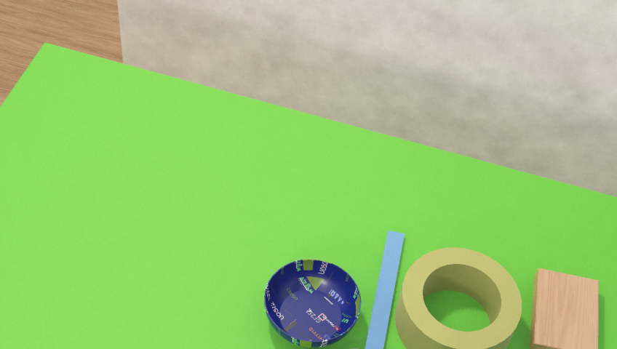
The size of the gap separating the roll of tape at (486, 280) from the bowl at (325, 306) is 3.8 cm.
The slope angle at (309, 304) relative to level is 0 degrees.
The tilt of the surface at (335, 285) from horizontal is 52 degrees.
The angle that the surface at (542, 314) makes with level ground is 0 degrees.
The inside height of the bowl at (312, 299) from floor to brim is 3.0 cm.
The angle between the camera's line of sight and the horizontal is 50 degrees.
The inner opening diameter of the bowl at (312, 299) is 9.1 cm.
